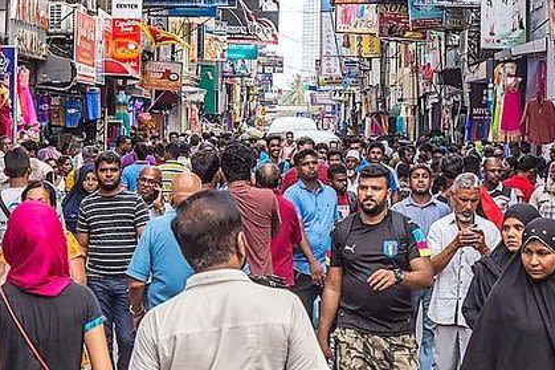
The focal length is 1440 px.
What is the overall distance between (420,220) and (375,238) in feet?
10.3

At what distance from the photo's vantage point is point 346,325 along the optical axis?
27.2 feet

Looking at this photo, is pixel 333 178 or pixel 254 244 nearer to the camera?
pixel 254 244

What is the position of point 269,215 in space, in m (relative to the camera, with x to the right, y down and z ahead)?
(-0.05, 0.20, 9.61)

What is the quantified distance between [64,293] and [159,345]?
1.39 metres

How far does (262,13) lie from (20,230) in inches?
2862

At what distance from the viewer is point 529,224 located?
664cm

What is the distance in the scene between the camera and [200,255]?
4650mm

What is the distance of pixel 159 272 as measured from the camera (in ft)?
28.3

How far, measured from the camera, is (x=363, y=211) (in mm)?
8362

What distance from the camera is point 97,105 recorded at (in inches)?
1429

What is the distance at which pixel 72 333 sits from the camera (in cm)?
584

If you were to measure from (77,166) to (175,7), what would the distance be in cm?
1755

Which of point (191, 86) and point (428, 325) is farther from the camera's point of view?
point (191, 86)

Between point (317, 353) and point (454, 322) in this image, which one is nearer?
point (317, 353)

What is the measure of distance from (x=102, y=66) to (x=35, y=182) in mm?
24928

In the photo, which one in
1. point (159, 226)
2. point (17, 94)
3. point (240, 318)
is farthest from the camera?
point (17, 94)

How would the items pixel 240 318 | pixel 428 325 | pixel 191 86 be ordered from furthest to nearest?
pixel 191 86, pixel 428 325, pixel 240 318

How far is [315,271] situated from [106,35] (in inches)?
1041

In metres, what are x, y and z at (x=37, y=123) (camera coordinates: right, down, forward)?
(-4.21, -1.07, 25.36)

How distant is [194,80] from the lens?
196 feet

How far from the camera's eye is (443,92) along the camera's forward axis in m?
48.1

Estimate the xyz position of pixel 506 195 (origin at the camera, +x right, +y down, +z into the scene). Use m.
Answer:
(2.29, 0.11, 14.44)
